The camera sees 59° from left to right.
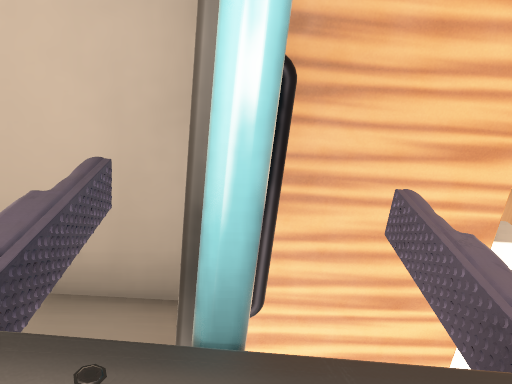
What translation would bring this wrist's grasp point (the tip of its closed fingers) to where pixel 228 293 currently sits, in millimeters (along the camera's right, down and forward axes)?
(-3, 14, -134)

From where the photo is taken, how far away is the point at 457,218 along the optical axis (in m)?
0.38

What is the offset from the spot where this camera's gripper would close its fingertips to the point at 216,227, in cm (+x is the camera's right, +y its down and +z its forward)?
(-0.5, 0.3, -13.8)

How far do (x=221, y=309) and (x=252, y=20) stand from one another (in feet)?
0.15

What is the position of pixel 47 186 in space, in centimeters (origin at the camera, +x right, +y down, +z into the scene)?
(-15.3, -0.4, 33.1)

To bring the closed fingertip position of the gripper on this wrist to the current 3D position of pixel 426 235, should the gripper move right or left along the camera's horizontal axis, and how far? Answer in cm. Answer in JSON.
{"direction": "right", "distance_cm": 6.5}

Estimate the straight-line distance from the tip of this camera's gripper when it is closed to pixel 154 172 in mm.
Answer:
146

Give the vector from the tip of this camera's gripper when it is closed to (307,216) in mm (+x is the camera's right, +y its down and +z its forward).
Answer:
(43, 17, 156)

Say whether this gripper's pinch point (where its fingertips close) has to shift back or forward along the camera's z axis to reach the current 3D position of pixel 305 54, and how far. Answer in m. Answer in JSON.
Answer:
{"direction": "forward", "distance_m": 0.109}

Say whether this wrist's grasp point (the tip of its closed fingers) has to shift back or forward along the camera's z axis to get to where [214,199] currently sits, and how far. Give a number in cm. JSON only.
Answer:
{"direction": "back", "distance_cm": 13.9}

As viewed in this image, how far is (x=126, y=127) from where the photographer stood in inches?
12.57

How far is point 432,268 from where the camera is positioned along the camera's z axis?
0.529 ft

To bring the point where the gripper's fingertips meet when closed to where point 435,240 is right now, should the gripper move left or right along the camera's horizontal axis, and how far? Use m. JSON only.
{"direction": "right", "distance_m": 0.066}

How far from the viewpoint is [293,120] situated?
1.097ft

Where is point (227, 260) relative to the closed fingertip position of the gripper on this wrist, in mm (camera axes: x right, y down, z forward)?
(-3, 8, -136)

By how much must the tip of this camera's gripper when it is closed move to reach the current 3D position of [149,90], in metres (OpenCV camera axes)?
(-0.072, -0.073, 0.103)

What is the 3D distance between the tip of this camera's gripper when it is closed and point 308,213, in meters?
0.16

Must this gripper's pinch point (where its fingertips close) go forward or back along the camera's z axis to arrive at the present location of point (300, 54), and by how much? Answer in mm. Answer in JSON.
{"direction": "forward", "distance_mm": 109}
